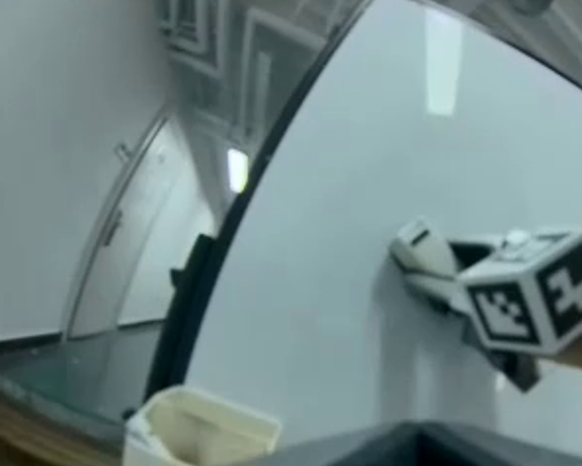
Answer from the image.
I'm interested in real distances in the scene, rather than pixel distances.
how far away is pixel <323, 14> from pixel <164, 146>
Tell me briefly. Approximately 201.3 centimetres.
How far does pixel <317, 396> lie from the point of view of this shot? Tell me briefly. About 29.4 centimetres.
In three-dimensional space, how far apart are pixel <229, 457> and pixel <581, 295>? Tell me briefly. Close to 31.6 centimetres.
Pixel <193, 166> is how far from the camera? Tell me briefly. About 383.2 centimetres from the camera.
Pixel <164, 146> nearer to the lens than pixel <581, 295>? no
